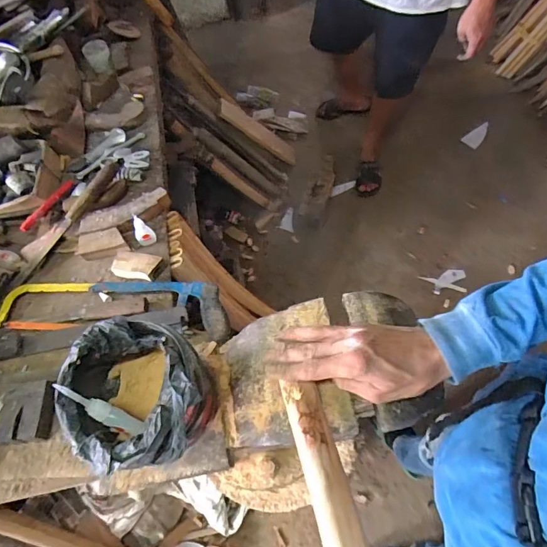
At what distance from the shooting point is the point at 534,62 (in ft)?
6.939

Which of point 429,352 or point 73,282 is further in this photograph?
point 73,282

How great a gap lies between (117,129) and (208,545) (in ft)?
3.689

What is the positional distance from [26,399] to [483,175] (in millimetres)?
1961

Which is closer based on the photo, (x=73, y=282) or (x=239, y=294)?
(x=73, y=282)

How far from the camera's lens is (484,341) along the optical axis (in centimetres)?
37.4

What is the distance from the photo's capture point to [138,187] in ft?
2.938

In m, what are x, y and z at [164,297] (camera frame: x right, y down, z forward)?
(-0.201, 0.044, 0.757)

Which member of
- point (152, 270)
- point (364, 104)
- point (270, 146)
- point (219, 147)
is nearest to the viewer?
point (152, 270)

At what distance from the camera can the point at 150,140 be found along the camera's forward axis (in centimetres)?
96.2

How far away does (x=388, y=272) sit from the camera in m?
1.589

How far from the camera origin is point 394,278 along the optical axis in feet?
5.192

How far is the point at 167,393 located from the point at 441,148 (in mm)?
1930

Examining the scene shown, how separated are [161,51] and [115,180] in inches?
27.99

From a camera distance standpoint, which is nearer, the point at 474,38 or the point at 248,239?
the point at 474,38

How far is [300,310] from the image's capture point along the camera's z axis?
47.2 cm

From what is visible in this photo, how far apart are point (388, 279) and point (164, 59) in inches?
44.18

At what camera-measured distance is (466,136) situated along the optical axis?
1983 millimetres

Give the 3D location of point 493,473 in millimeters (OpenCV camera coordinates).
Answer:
(219, 199, 418)

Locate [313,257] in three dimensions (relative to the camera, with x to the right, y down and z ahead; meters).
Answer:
(0.156, -0.066, 1.625)

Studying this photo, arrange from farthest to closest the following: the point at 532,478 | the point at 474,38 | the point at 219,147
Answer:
the point at 219,147
the point at 474,38
the point at 532,478

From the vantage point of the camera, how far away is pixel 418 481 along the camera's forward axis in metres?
1.241

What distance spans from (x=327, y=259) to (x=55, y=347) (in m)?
1.095
